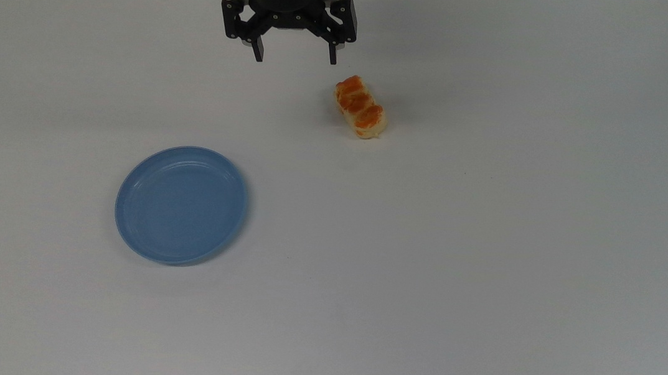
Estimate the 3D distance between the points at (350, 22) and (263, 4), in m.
0.10
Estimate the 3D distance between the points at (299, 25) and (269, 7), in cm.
5.3
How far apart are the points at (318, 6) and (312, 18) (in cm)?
2.0
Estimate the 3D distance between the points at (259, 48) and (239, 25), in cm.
3.9
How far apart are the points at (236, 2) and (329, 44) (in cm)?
11.4
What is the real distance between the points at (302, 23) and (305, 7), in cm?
1.8
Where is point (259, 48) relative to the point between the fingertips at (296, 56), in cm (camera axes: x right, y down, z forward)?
-4.2, -0.5, -2.0
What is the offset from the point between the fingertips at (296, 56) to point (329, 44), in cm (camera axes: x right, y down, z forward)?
4.5, -0.5, -4.2
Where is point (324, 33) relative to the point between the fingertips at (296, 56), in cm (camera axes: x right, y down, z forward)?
4.0, -1.2, -6.3
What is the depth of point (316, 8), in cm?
60.5
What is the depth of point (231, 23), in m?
0.63
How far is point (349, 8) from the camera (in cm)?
61.6
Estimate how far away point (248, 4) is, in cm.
60.6
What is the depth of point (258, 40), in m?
0.67
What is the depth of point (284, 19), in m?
0.62
